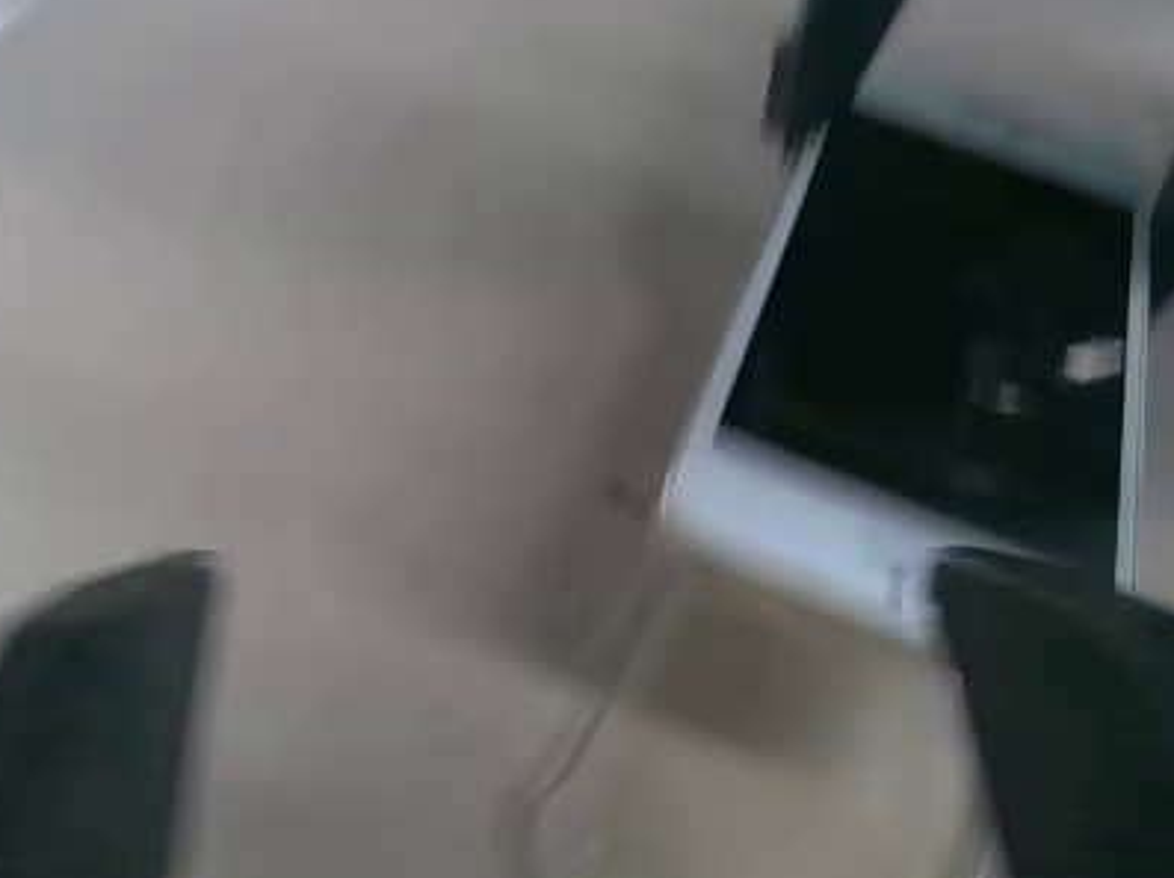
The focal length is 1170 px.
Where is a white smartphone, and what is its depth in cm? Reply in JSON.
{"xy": [927, 388], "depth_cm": 16.7}
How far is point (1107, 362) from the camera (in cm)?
17.4
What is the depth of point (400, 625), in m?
0.174
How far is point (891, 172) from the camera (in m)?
0.193
